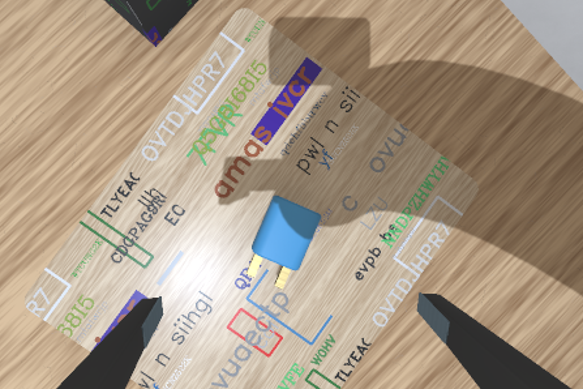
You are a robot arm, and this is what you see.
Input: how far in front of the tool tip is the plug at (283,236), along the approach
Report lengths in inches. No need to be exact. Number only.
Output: 3
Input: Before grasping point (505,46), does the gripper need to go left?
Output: no
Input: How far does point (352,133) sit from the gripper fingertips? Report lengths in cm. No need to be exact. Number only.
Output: 15
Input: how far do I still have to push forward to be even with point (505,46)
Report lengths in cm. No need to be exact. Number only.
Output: 15
